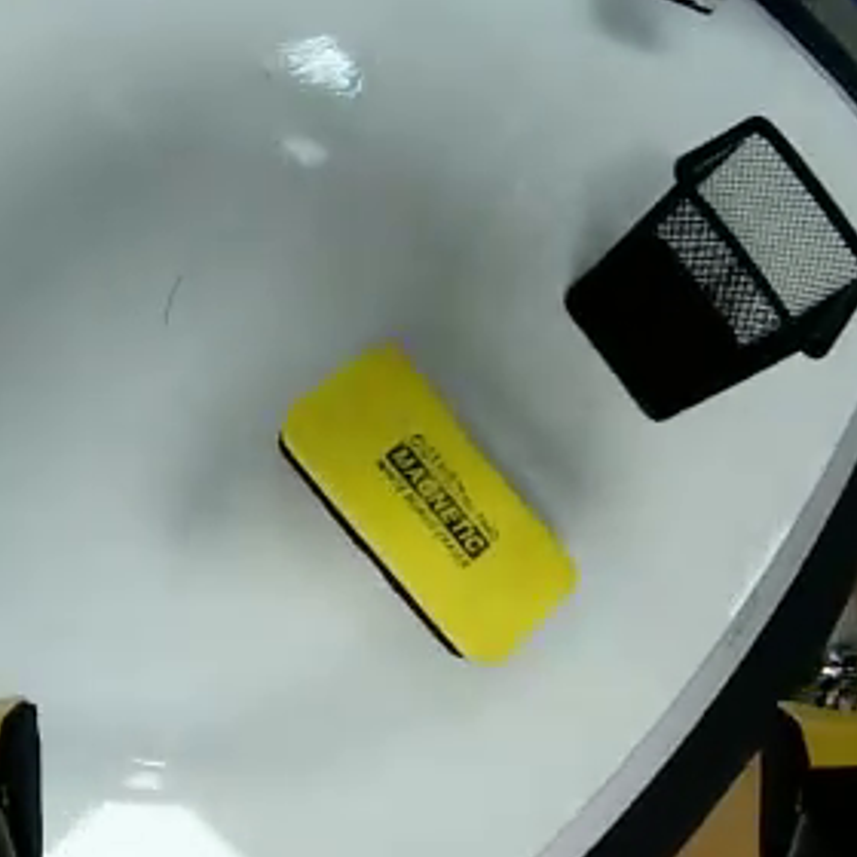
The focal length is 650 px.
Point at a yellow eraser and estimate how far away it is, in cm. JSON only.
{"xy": [374, 439], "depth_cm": 21.4}
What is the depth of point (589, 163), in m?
0.300
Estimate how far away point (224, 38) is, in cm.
27.4
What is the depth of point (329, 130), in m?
0.271
